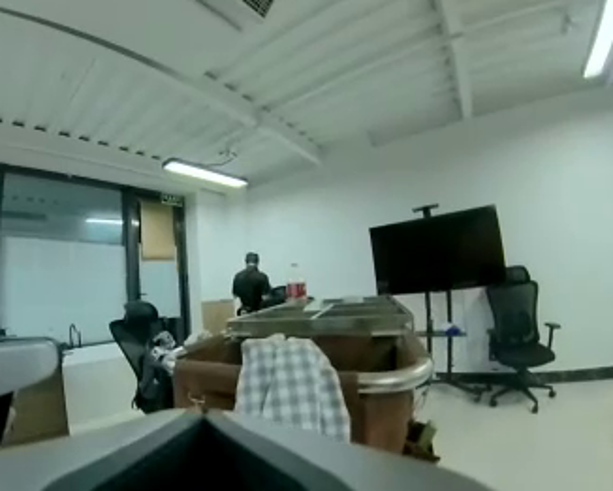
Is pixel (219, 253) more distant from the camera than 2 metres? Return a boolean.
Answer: True
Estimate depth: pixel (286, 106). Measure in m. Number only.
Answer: 2.69
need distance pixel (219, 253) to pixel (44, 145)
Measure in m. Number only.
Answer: 2.67
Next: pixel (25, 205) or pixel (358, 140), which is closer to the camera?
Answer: pixel (25, 205)
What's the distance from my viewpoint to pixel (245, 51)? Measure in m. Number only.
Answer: 1.93
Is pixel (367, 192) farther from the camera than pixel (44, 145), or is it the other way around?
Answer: pixel (367, 192)
